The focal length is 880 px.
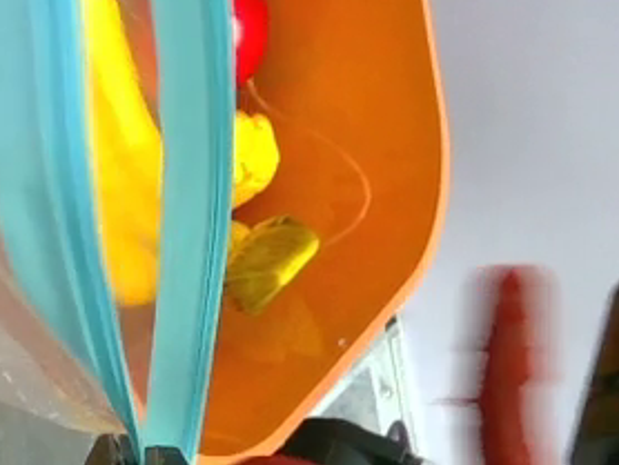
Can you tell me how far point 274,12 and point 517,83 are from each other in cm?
26.0

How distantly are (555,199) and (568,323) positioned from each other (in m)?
0.104

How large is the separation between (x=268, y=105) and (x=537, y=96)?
254 millimetres

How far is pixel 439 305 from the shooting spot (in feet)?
2.565

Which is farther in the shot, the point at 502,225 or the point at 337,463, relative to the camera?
the point at 502,225

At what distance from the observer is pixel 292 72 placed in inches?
19.33

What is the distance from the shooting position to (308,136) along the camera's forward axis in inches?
19.60

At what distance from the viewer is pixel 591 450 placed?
283 millimetres

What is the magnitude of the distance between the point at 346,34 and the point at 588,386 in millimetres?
239

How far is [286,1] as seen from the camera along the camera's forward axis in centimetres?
47.8

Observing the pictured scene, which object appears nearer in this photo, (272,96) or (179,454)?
(179,454)

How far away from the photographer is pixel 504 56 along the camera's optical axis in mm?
679

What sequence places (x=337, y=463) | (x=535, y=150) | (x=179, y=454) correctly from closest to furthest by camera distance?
(x=179, y=454) → (x=337, y=463) → (x=535, y=150)

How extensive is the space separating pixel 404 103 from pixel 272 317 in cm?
13.1

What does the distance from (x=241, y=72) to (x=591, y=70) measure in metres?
0.307

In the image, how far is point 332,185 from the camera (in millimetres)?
491

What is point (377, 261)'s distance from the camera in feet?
1.479

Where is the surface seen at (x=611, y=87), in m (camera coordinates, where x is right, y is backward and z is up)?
(0.202, -0.655, 0.096)

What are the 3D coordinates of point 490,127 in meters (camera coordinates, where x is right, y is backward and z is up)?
(0.133, -0.704, 0.076)

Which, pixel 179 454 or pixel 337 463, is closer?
pixel 179 454

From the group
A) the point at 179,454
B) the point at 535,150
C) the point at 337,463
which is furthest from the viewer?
the point at 535,150

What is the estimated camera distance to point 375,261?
1.481 ft

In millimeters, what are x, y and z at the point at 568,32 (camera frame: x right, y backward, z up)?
(173, -655, 134)
